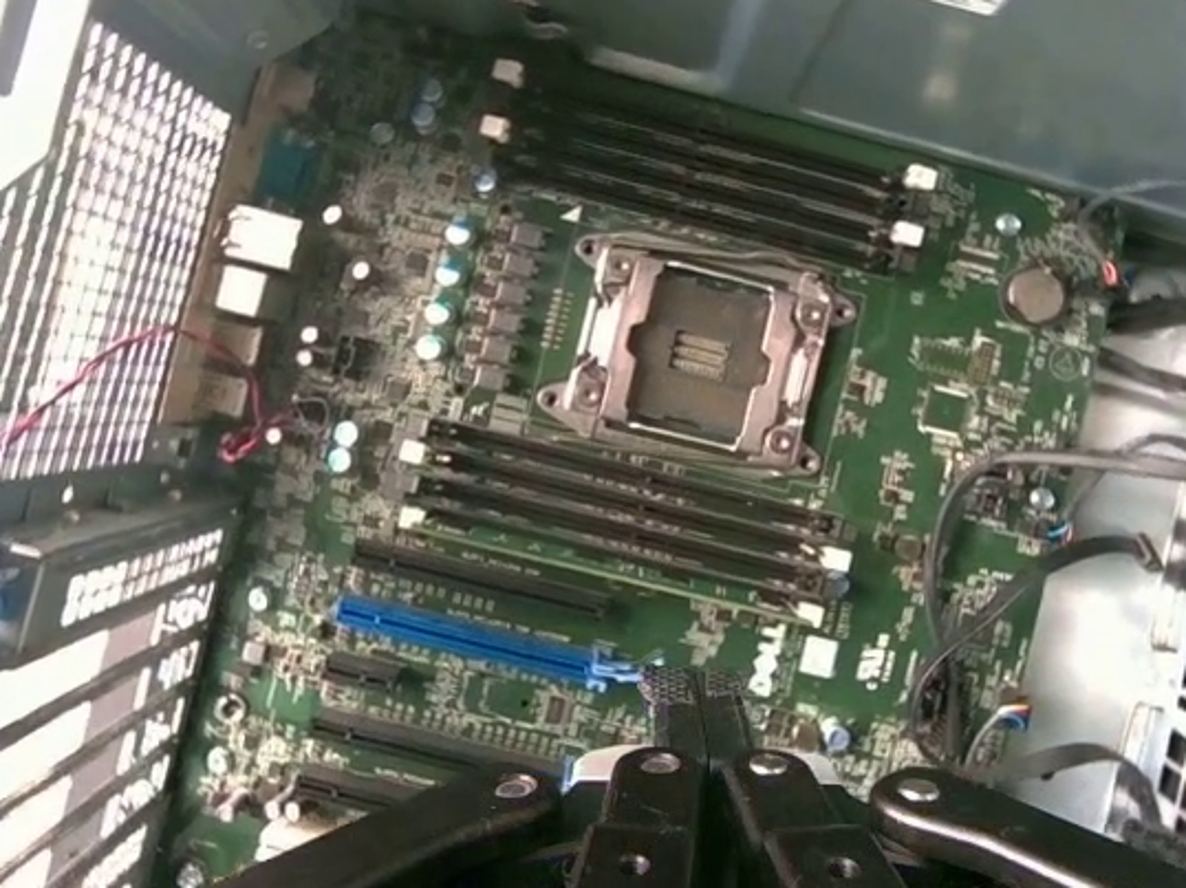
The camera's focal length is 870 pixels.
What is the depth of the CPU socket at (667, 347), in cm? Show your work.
Actual span ≈ 8.5 cm
Endpoints: (582, 329), (814, 379)
Span in the image = √((814 − 582)² + (379 − 329)²) = 237 px
Depth = focal length × actual span ÷ span in the image = 870 × 8.5 ÷ 237 = 31.2 cm
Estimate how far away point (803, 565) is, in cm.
30.8
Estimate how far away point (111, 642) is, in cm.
24.1
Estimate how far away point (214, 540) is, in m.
0.291
